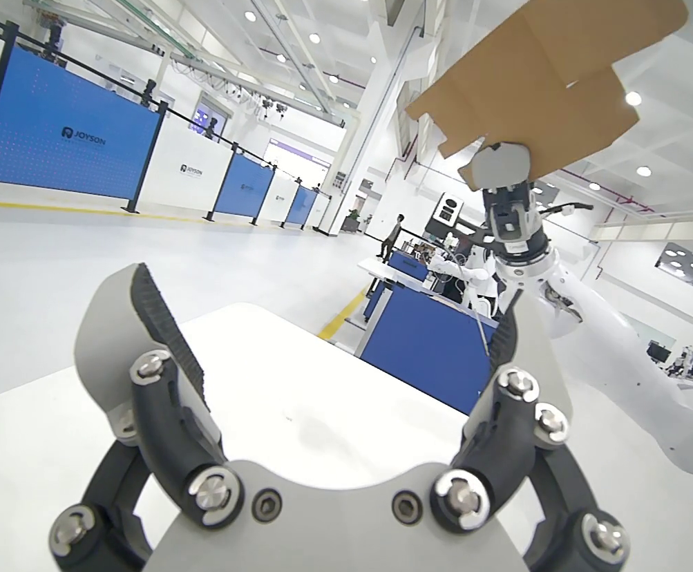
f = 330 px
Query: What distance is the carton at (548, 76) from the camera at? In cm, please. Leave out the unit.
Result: 29.2
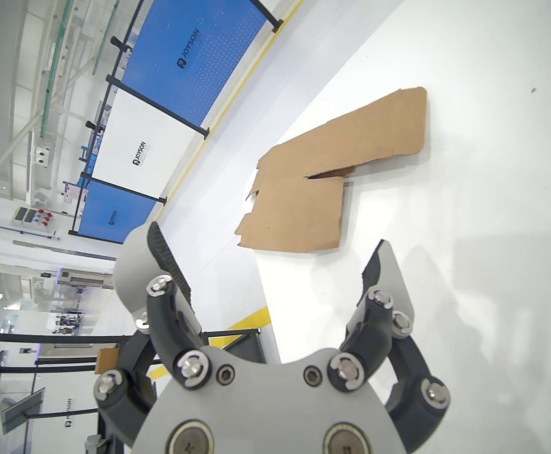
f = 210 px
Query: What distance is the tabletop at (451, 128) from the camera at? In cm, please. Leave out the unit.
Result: 14.4
